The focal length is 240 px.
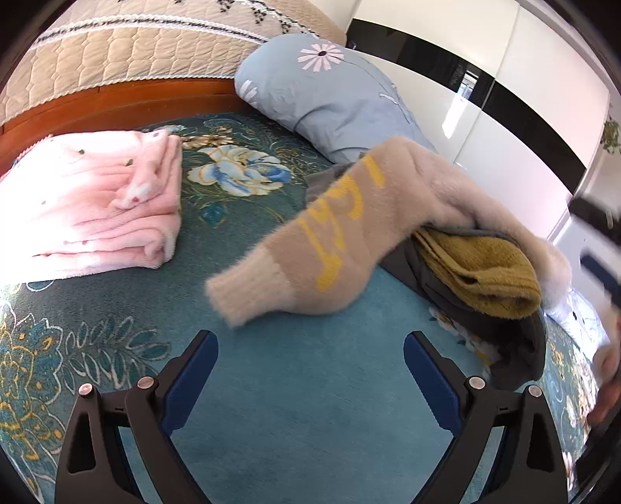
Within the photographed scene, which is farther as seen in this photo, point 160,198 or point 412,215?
point 412,215

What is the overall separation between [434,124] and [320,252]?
160.8 cm

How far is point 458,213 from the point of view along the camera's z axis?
258mm

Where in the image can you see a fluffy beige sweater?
(349, 232)

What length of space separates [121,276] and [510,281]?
36.5 cm

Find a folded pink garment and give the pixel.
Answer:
(89, 209)

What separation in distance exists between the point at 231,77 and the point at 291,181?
0.52 metres

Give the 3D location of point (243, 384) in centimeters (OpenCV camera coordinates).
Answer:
(-4.5, 8.2, 14.7)

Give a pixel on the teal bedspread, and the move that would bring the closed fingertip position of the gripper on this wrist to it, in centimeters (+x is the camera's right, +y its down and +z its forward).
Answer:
(310, 406), offset (0.1, 6.5, 1.9)

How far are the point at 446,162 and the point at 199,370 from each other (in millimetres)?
368

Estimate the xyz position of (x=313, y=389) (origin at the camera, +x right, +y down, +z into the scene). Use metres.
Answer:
(0.003, 0.091, 0.161)

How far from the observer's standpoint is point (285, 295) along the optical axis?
168mm

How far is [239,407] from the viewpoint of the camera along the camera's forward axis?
134mm

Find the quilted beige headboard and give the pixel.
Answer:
(136, 50)

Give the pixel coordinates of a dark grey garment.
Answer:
(516, 341)

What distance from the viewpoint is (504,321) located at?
0.23m

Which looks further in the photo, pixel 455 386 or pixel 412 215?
pixel 412 215

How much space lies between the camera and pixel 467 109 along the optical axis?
3.435 feet

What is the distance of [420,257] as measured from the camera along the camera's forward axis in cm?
28.2

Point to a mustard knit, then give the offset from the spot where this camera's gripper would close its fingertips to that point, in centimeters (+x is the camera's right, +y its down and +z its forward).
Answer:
[484, 271], offset (18.0, -3.0, 6.7)

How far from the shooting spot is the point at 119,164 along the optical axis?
183 millimetres

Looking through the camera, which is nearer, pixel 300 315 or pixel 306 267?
pixel 306 267

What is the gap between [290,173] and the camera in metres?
0.43
